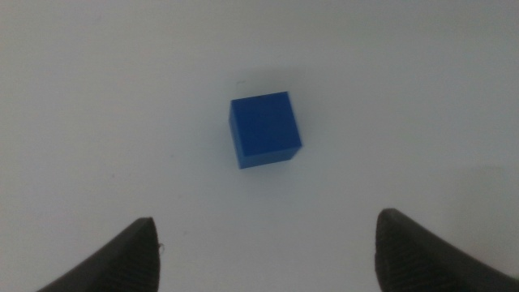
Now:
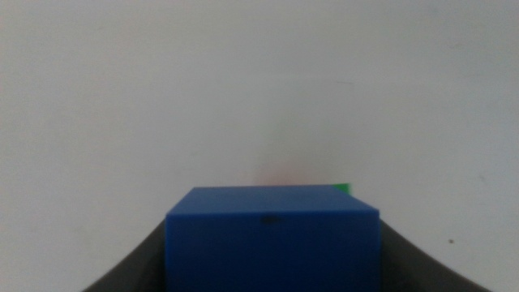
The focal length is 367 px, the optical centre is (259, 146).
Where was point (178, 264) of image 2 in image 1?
on the gripper
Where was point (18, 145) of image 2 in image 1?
[250, 251]
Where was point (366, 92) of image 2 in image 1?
[513, 175]
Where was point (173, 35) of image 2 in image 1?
[356, 142]
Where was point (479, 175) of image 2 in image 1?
out of view
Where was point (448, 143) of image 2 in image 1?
out of view
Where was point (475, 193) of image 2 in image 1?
out of view
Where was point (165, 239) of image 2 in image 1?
on the gripper
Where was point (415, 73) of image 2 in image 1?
out of view
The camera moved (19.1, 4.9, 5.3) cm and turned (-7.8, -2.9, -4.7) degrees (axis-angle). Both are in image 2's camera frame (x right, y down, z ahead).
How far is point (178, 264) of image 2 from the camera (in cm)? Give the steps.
Same point in image 1: it moves with the camera, so can't triangulate
Depth ≈ 9.1 cm
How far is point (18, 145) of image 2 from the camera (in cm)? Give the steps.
Same point in image 1: (250, 251)
Lens distortion: small
With the camera's turn undone = (250, 251) rotated by (7.8, 2.9, 4.7) degrees = (262, 198)
Shift in x = 262 − 18 = 244 px
Pixels from centre = 262 − 259 = 3 px
Depth = (focal length × move right − pixels from centre × move ahead) ÷ shift = (367 × 19.1 − 3 × 5.3) ÷ 244 = (7009.7 − 15.9) ÷ 244 = 6993.8 ÷ 244 = 28.7 cm
